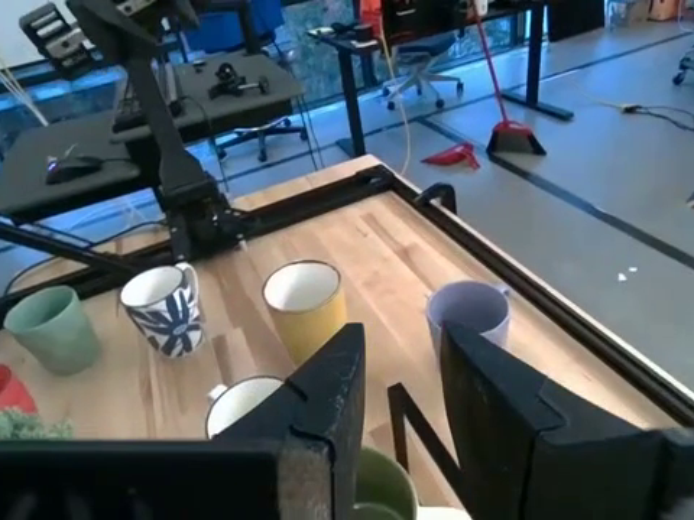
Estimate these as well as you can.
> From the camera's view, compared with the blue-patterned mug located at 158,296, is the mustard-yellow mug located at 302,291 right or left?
right
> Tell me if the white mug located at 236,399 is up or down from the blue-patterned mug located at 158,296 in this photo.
down
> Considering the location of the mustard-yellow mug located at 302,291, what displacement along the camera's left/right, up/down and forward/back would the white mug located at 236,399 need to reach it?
right by 0.048 metres, then up by 0.095 metres, then forward by 0.126 metres
